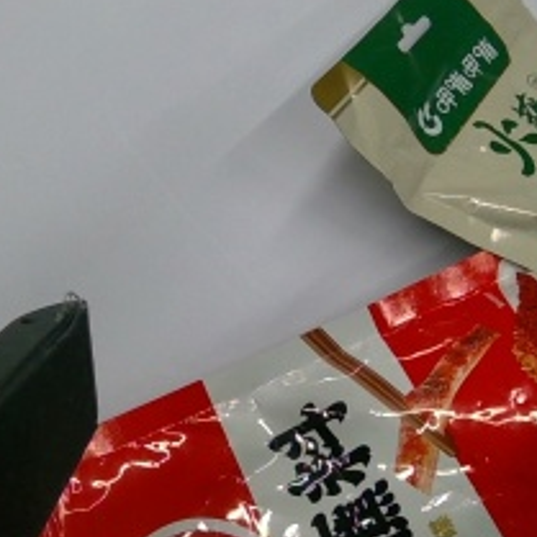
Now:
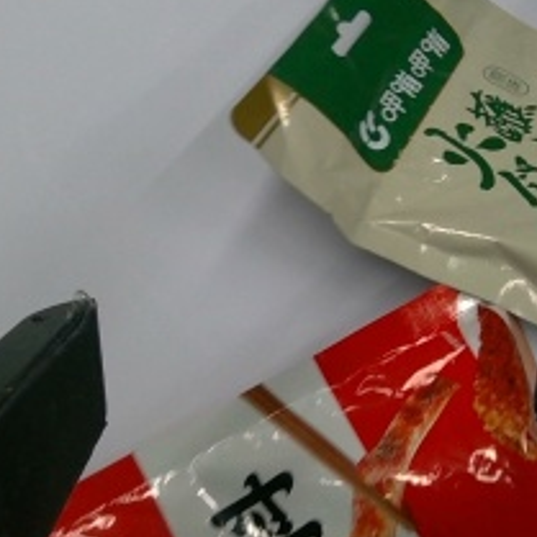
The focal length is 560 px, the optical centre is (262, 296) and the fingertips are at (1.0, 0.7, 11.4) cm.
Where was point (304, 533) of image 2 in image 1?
[353, 456]
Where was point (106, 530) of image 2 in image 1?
[174, 446]
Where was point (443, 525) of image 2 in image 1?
[481, 453]
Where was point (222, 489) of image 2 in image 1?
[280, 416]
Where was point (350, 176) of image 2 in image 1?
[409, 154]
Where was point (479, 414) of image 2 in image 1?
[517, 358]
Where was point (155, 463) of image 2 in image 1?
[219, 392]
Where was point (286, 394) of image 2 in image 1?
[342, 338]
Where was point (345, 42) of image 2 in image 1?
[408, 41]
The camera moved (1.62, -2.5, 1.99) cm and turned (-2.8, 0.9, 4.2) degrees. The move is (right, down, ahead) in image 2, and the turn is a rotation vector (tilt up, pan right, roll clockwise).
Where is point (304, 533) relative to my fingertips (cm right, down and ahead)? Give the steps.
In image 1: (353, 456)
Lens distortion: small
Corrected for the turn = (353, 456) rotated by (2.8, -0.9, -4.2) degrees = (353, 420)
Parallax in y = 420 − 533 = -113 px
Pixels from centre = 420 − 296 = 124 px
Depth = (focal length × move down − pixels from centre × move ahead) ÷ parallax = (560 × (-2.5) − 124 × 1.99) ÷ (-113) = (-1400 − 246.76) ÷ (-113) = -1646.76 ÷ (-113) = 14.6 cm
Right of the camera = (x − centre x) × depth ÷ focal length = (304 − 262) × 14.6 ÷ 560 = 1.1 cm
Down from the camera = (y − centre y) × depth ÷ focal length = (533 − 296) × 14.6 ÷ 560 = 6.2 cm
From the fingertips = (right, down, depth) − fingertips = (1.1, 6.2, 14.6) − (1.0, 0.7, 11.4) = (0.1, 5.5, 3.2) cm
Would the fingertips close on that exact spot? no
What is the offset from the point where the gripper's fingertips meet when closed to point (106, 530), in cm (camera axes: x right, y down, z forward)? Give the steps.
In image 1: (174, 446)
Lens distortion: small
Corrected for the turn = (174, 446) rotated by (2.8, -0.9, -4.2) degrees = (176, 424)
Parallax in y = 424 − 530 = -106 px
Pixels from centre = 424 − 296 = 128 px
Depth = (focal length × move down − pixels from centre × move ahead) ÷ parallax = (560 × (-2.5) − 128 × 1.99) ÷ (-106) = (-1400 − 254.72) ÷ (-106) = -1654.72 ÷ (-106) = 15.6 cm
Right of the camera = (x − centre x) × depth ÷ focal length = (106 − 262) × 15.6 ÷ 560 = -4.3 cm
Down from the camera = (y − centre y) × depth ÷ focal length = (530 − 296) × 15.6 ÷ 560 = 6.5 cm
From the fingertips = (right, down, depth) − fingertips = (-4.3, 6.5, 15.6) − (1.0, 0.7, 11.4) = (-5.3, 5.8, 4.2) cm
Would the fingertips close on that exact spot? no
